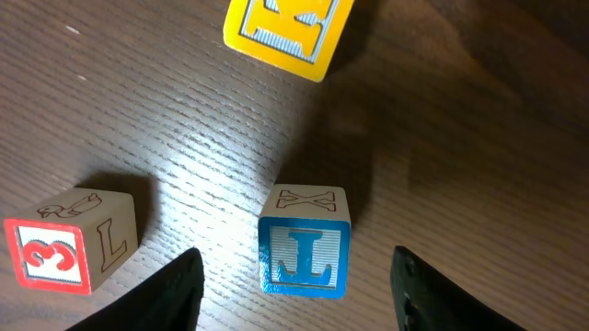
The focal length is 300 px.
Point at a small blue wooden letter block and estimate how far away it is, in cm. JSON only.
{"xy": [304, 224], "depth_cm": 9.5}
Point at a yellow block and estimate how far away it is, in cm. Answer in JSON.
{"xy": [285, 31], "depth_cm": 8.0}
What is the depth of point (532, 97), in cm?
10.7
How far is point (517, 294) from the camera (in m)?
0.129
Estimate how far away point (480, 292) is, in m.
0.130
